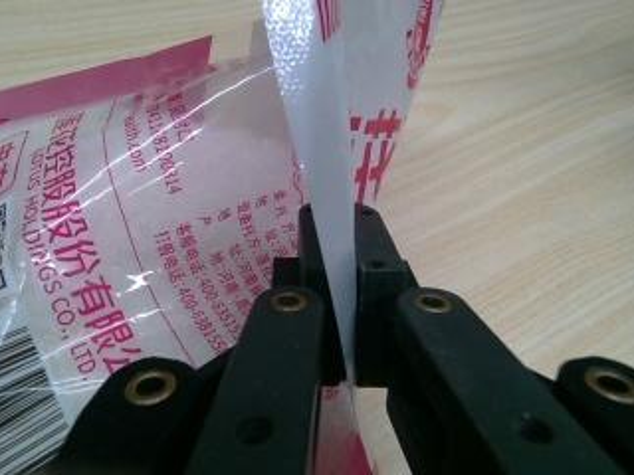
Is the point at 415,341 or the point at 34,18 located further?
the point at 34,18

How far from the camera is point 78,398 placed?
0.105m

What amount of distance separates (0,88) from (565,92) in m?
0.249

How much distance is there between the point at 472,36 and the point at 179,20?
148 millimetres

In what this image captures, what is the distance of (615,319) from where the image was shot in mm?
155

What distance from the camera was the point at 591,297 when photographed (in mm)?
157

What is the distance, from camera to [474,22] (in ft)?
0.768

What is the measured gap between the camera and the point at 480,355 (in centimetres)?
6.1

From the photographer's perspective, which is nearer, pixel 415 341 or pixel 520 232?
pixel 415 341

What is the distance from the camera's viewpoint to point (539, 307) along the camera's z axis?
151 mm

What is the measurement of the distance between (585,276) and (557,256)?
0.47 inches

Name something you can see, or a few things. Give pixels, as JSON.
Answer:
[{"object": "bag", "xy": [86, 228]}, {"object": "thin film", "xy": [323, 119]}]

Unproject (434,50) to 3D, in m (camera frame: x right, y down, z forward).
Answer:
(0.058, -0.093, 0.214)

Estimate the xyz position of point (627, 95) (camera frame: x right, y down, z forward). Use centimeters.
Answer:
(16.3, -7.5, 22.9)

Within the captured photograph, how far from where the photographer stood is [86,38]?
0.171 meters

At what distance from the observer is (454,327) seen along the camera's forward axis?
6.8 cm

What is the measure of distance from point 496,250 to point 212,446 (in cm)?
13.7

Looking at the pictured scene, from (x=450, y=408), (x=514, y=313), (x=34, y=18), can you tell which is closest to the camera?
(x=450, y=408)
